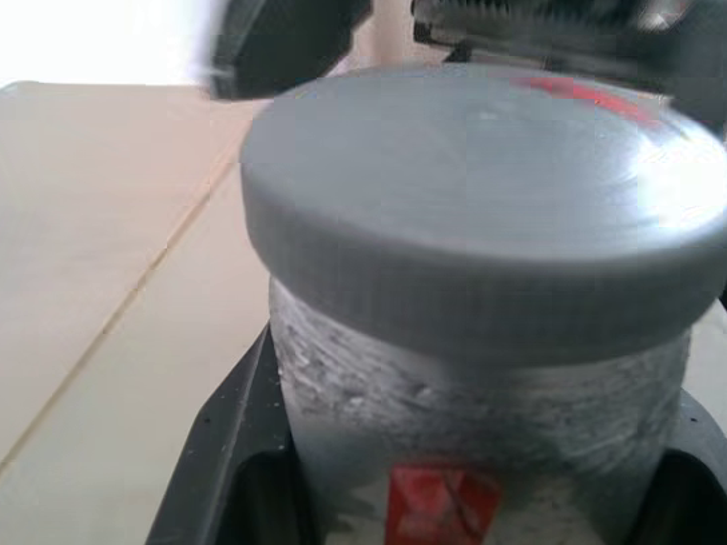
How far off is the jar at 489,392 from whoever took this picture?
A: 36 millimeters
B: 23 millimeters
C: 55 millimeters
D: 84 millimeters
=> C
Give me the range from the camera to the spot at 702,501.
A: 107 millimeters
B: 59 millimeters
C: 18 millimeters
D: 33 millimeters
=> B
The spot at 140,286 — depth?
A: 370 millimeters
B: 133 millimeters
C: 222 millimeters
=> A
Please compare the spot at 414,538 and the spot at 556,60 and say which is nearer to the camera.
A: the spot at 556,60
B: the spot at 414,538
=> B
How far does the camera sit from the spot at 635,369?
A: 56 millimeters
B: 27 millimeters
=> A
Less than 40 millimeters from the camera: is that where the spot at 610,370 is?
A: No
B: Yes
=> A
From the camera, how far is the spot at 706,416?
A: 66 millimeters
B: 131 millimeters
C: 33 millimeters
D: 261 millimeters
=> A
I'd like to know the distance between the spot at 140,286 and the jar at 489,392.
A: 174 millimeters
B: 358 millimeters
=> B
